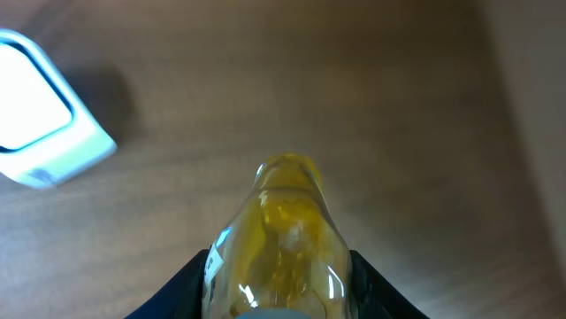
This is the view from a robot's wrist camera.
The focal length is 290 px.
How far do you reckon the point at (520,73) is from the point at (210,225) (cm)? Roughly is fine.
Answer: Around 61 centimetres.
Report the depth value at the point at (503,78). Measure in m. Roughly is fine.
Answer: Around 0.54 metres.
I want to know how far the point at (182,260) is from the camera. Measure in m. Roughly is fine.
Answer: Around 0.34 metres.
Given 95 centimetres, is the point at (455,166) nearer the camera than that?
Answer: Yes.
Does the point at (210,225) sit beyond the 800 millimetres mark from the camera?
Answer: No.
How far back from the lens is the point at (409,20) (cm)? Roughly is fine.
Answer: Around 50 centimetres.
